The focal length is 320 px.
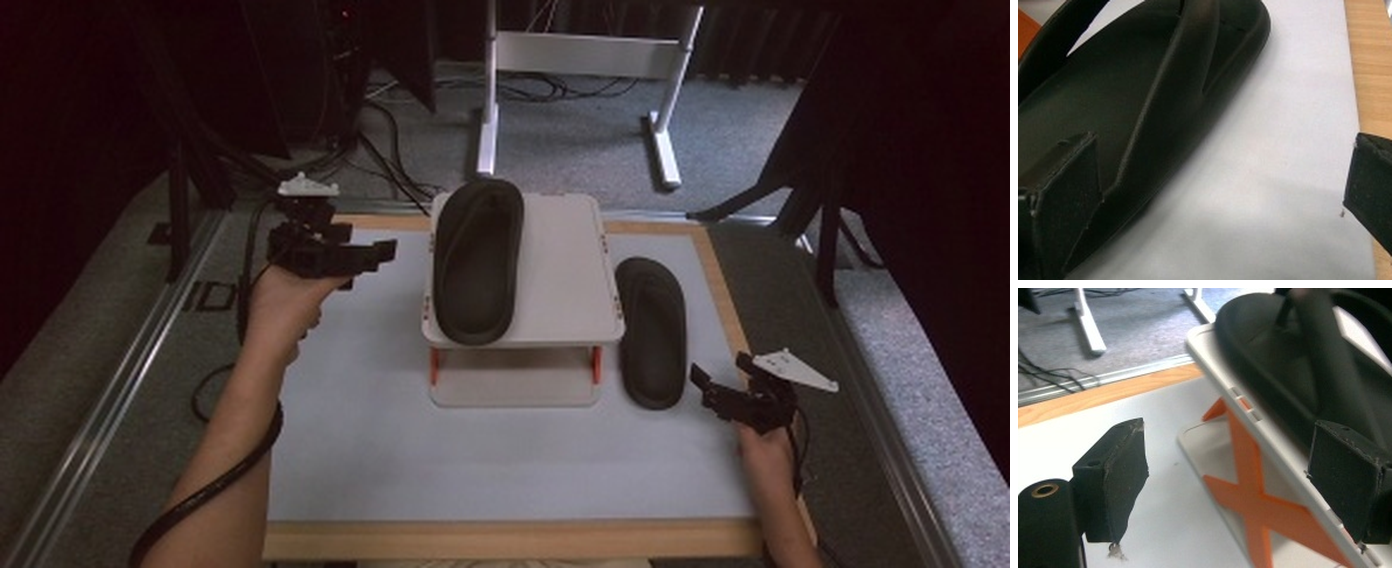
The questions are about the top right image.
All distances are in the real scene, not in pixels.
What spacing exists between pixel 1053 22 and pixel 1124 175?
106 millimetres

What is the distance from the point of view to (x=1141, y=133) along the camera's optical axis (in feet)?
0.43

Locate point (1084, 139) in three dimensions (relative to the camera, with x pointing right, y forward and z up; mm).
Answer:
(-33, 86, 0)

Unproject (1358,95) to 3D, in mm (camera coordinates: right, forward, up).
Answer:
(108, 226, 31)

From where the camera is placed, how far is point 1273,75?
220 millimetres

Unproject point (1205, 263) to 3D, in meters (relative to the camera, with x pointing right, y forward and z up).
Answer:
(0.000, 0.127, -0.049)

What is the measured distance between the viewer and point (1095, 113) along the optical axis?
164 millimetres

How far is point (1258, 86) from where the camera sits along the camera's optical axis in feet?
0.69

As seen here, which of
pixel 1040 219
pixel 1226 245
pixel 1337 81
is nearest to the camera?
pixel 1040 219

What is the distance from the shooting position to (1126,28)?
0.23m

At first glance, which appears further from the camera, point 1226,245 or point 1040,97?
point 1040,97

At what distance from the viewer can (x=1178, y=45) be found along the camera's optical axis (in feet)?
0.48

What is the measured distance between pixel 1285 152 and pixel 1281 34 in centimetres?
13.3

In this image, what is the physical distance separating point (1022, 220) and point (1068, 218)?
0.01 metres

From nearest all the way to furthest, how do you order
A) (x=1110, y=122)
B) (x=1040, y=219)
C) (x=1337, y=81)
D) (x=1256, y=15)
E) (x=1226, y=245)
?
1. (x=1040, y=219)
2. (x=1226, y=245)
3. (x=1110, y=122)
4. (x=1337, y=81)
5. (x=1256, y=15)

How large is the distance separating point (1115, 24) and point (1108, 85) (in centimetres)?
7.4

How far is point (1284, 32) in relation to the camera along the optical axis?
0.26 metres

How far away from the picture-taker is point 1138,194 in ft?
0.43

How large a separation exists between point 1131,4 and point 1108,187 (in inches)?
9.60

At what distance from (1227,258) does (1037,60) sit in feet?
0.47

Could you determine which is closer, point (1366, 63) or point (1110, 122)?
point (1110, 122)

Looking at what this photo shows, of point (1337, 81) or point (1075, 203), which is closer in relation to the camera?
point (1075, 203)

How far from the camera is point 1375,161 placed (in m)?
0.09
